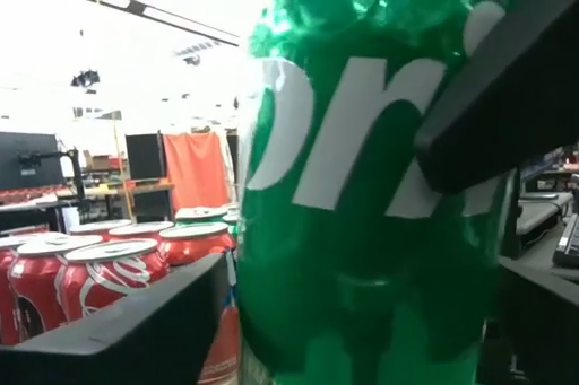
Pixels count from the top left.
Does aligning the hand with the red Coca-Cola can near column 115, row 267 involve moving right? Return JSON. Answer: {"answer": false}
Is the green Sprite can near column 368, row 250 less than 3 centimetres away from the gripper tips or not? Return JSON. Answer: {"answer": false}
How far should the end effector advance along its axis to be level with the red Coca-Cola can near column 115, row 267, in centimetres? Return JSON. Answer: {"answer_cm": 9.9}
